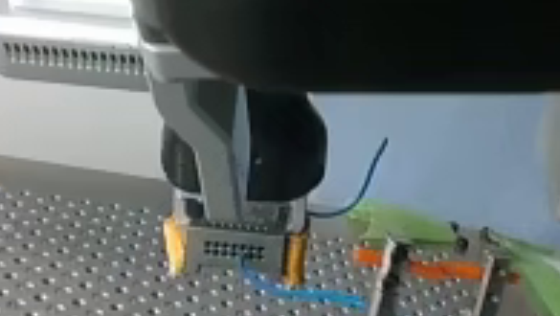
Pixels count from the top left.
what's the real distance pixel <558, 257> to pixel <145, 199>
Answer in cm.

About 33.8 cm.

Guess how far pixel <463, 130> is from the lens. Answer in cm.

About 83.1 cm.

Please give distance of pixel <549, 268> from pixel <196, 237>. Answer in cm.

About 36.6 cm.

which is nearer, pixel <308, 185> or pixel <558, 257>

Pixel <308, 185>.

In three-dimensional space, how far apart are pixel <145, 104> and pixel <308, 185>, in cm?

About 78.8 cm.

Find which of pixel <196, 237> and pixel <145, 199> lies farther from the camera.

Pixel <145, 199>.

